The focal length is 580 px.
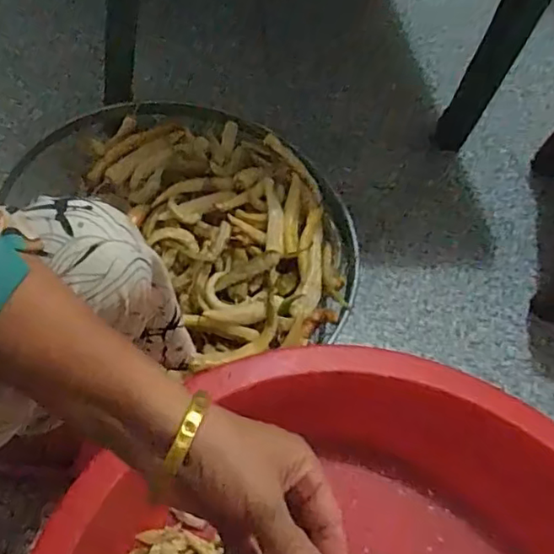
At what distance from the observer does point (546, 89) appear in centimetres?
134.8

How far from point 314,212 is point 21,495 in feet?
1.796

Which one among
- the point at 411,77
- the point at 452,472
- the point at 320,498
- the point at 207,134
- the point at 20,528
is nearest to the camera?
the point at 320,498

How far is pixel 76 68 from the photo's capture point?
3.426 ft

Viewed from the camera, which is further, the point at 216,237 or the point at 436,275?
the point at 436,275

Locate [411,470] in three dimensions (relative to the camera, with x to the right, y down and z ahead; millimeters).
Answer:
(152, 226, 763)

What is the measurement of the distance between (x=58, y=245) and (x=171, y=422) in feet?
0.464

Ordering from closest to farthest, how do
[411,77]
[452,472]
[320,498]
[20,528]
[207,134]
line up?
[320,498], [20,528], [452,472], [207,134], [411,77]

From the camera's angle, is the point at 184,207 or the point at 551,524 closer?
the point at 551,524

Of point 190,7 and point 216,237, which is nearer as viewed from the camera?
point 216,237

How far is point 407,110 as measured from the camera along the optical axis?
3.905 feet

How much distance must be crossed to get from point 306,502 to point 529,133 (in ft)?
3.637

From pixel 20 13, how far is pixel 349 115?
0.720 metres

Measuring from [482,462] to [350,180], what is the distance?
510 mm

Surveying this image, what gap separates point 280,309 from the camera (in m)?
0.788

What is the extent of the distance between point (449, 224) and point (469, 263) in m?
0.078

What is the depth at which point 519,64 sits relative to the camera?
4.612 ft

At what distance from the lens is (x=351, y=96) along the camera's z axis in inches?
46.85

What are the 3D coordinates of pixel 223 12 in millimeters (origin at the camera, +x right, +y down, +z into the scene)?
(-127, -627, 1296)

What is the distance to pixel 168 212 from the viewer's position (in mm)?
802

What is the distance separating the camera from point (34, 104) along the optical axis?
100.4 cm

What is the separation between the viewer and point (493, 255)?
1.027 m

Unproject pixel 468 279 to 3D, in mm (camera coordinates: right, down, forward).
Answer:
(293, -3, 984)
